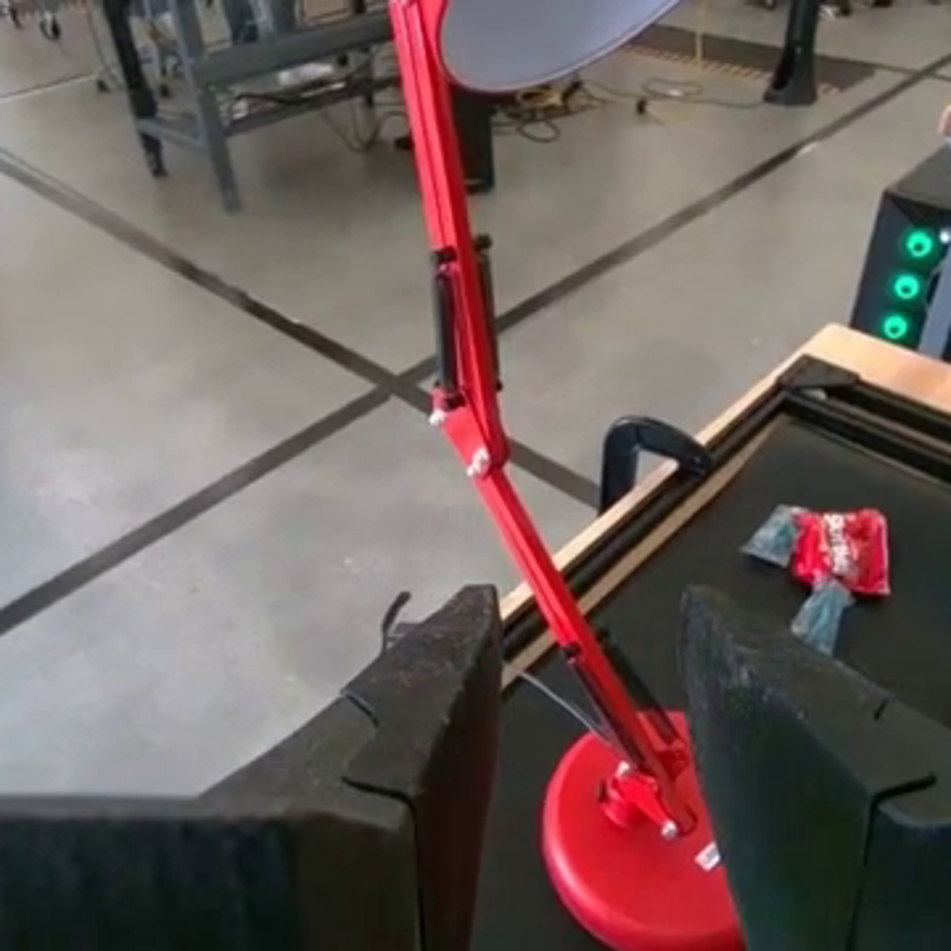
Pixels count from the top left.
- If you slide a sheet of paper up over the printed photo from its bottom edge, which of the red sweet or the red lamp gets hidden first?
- The red lamp
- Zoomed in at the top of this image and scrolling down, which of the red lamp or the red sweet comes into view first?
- The red sweet
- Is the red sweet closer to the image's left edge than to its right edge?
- No
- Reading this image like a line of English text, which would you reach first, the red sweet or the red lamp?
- The red lamp
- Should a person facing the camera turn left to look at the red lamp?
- Yes
